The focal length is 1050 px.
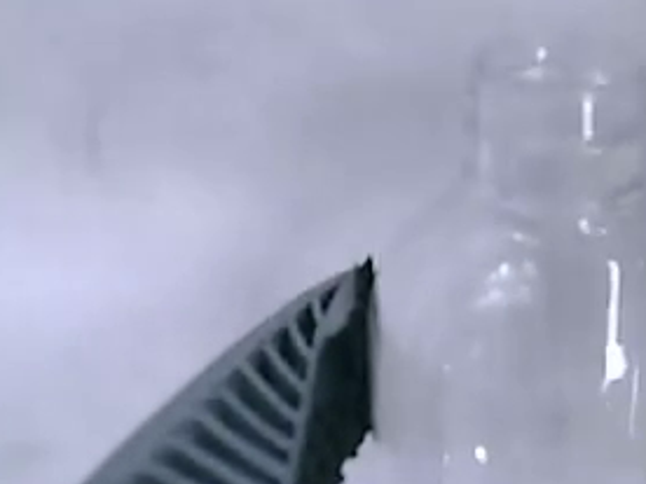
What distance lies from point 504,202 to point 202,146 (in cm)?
4.3

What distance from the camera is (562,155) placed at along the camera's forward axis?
127mm

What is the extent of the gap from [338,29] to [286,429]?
0.055m

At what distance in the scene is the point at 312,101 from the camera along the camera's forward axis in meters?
0.142

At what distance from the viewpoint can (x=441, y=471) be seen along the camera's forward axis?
0.455ft

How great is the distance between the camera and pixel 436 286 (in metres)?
0.132

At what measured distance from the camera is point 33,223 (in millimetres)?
154

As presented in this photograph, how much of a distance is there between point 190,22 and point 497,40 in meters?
0.040

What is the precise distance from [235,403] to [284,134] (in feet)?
0.151

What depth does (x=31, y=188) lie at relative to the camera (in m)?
0.153

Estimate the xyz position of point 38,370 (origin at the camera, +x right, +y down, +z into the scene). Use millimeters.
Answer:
(-39, 18, 161)

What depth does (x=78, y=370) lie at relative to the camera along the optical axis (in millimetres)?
160

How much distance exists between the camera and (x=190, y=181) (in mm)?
148

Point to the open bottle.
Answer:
(553,372)

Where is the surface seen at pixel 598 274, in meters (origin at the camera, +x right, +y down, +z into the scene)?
(0.034, 0.004, 0.127)
